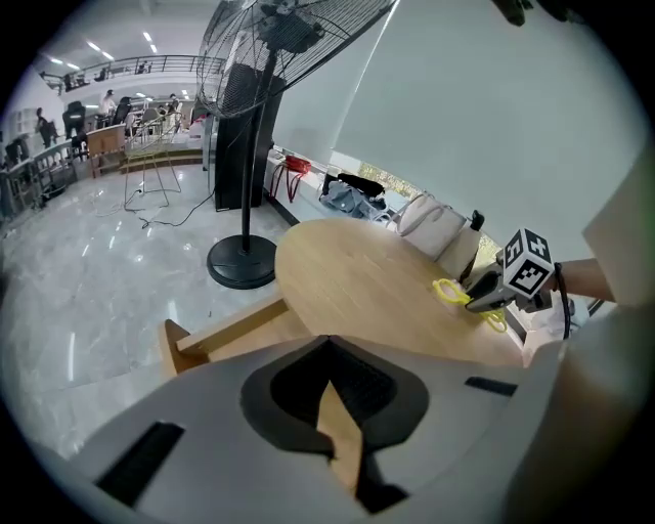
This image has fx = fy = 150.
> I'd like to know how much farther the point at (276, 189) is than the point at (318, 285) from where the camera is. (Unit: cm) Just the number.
95.6
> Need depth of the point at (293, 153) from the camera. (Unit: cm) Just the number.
123.4
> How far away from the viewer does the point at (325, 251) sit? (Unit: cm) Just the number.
30.8
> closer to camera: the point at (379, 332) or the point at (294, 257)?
point at (379, 332)
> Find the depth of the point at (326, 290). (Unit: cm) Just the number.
23.2
